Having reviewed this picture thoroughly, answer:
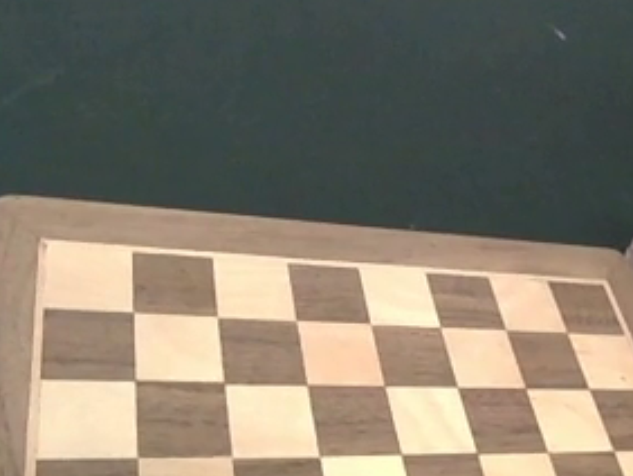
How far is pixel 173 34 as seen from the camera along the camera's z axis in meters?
0.485

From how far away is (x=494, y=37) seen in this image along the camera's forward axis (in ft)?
1.903

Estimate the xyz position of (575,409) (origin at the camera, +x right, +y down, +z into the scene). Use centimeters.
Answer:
(10.5, 7.0, 34.5)

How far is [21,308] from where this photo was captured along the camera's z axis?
0.312 meters

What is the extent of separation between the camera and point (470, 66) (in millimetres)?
547

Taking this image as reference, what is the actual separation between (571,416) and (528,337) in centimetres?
3.9

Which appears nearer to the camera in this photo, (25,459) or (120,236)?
(25,459)

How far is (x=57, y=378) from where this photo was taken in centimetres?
29.7

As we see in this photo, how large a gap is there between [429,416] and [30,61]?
260mm

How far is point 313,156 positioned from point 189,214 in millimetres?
100

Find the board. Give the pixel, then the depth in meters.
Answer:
(12,403), 0.287 meters

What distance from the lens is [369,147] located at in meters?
0.465

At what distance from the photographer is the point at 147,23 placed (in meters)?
0.486

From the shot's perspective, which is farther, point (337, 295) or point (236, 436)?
point (337, 295)

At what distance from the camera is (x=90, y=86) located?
0.438m

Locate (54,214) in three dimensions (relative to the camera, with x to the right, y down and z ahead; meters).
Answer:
(-0.099, -0.008, 0.347)

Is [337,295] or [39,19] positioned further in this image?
[39,19]

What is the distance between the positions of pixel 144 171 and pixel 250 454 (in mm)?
162
